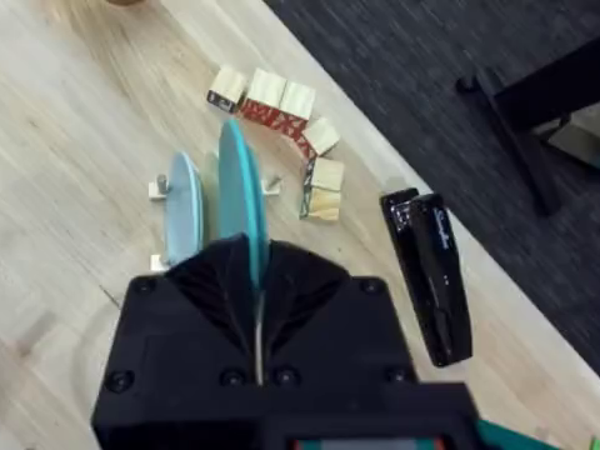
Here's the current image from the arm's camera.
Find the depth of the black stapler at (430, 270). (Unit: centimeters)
44.3 centimeters
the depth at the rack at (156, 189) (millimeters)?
426 millimeters
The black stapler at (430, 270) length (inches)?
6.9 inches
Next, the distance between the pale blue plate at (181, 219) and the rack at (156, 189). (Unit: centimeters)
6.6 centimeters
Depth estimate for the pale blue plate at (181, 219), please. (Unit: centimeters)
37.5 centimeters
